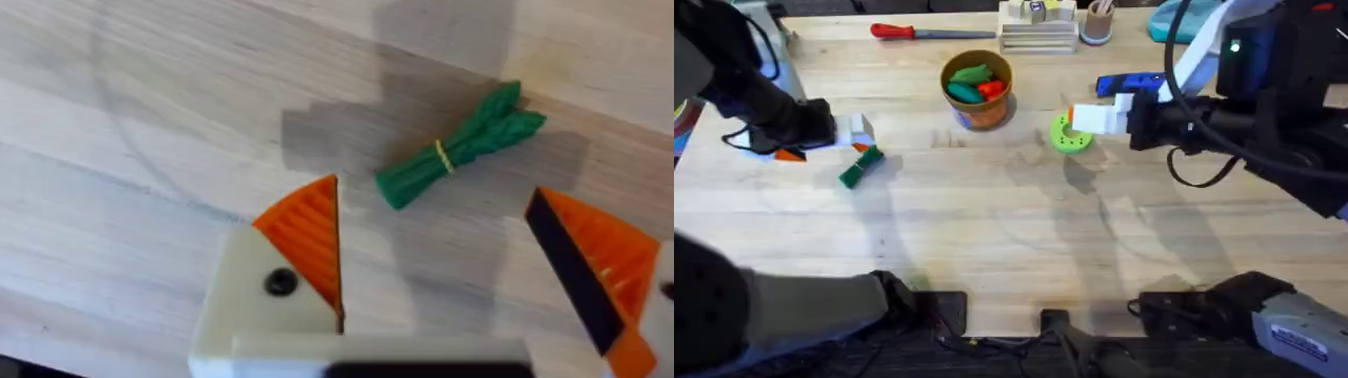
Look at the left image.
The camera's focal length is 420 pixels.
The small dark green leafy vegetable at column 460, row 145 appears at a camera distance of 24.2 cm.
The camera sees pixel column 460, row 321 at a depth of 31.7 cm.
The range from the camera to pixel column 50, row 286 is 34.2 cm.
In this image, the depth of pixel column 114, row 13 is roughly 24.5 cm.
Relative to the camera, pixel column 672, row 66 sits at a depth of 22.8 cm.
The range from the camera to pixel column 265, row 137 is 26.8 cm.
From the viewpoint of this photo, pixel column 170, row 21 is 24.3 cm away.
